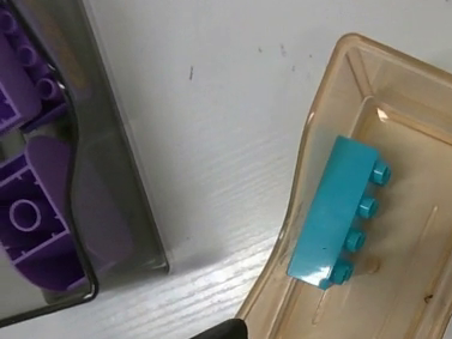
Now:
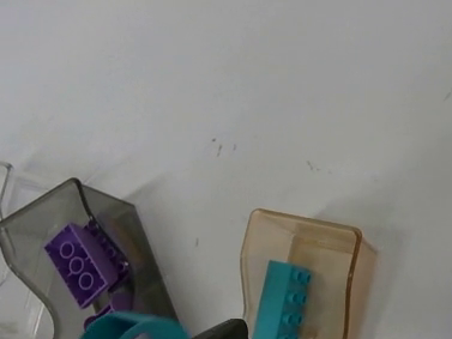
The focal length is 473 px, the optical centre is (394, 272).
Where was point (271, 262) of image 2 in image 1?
[339, 140]
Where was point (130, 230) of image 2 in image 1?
[66, 21]
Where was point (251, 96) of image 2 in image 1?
out of view
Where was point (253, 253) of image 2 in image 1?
[323, 118]
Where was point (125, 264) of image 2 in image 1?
[57, 85]
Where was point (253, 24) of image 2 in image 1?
out of view
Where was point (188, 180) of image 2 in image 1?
out of view
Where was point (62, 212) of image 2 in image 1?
out of view
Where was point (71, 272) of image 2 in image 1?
out of view
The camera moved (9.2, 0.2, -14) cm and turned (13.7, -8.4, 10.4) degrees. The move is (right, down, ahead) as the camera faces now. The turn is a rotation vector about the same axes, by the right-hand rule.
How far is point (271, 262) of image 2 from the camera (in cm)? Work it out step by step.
Match in image 1: (339, 140)
Lens distortion: small
Corrected for the turn = (339, 140) rotated by (-13.7, 8.4, -10.4) degrees = (397, 262)
Disparity in x = 397 - 271 = 126 px
Pixels from centre = 397 - 394 = 3 px
Depth = (focal length * move right - pixels from centre * move ahead) / disparity = (473 * 9.2 - 3 * (-14)) / 126 = (4351.6 - (-42)) / 126 = 4393.6 / 126 = 34.9 cm
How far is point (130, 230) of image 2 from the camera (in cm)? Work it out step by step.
Match in image 1: (66, 21)
Lens distortion: too large to triangulate
Depth ≈ 38.4 cm
